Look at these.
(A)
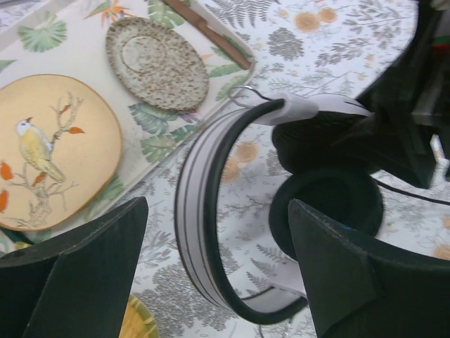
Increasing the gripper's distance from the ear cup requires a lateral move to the left.
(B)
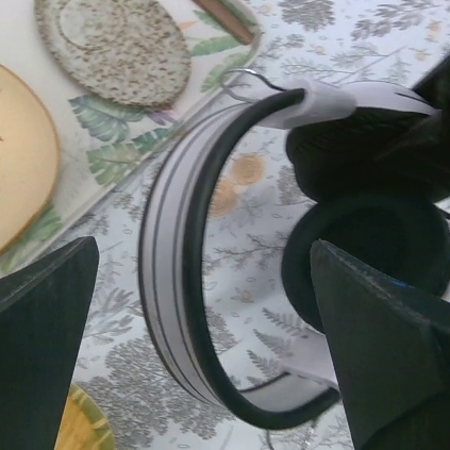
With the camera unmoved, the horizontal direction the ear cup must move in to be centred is left.
